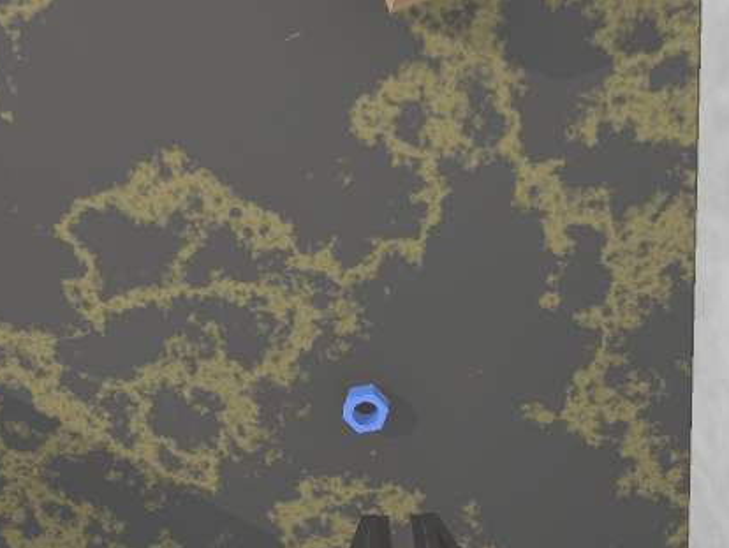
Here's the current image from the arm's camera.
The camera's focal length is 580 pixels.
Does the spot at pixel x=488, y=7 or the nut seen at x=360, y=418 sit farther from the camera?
nut seen at x=360, y=418

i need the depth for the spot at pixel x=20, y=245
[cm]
21.8

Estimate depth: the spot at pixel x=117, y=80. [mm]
200

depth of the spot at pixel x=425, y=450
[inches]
9.6

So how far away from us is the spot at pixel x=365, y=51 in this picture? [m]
0.197

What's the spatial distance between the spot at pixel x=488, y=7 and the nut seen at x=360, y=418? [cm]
15.8

